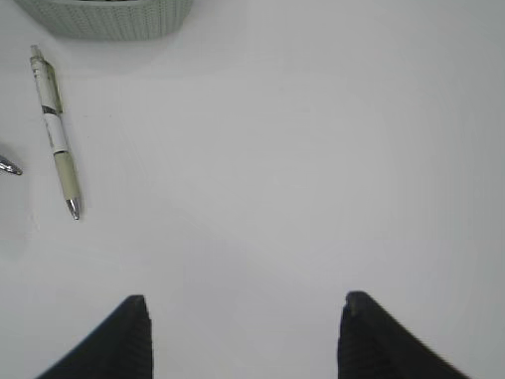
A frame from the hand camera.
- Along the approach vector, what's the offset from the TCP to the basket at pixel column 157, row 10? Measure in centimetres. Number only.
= 29
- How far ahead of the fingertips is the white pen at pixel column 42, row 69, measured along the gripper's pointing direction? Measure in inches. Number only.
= 12
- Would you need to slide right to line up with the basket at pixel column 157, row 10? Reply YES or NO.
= NO
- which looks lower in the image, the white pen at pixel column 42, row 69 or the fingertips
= the fingertips
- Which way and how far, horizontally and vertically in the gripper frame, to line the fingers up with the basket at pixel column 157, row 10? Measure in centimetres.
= left 6, then up 5
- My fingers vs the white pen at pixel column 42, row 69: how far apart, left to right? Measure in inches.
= left 6
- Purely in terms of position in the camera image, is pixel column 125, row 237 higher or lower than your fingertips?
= higher
